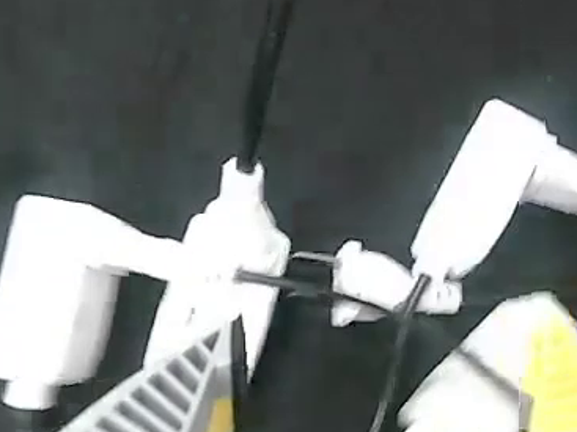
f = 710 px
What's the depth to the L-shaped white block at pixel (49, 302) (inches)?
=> Roughly 7.6 in.
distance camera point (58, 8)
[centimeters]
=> I'd estimate 26.3 cm.
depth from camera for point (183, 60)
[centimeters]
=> Point (183, 60) sits about 25.8 cm away.
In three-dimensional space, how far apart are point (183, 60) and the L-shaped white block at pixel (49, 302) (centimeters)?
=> My estimate is 10.6 cm.
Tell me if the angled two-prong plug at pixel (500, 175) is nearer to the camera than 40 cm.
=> Yes.
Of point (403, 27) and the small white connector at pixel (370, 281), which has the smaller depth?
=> The small white connector at pixel (370, 281).
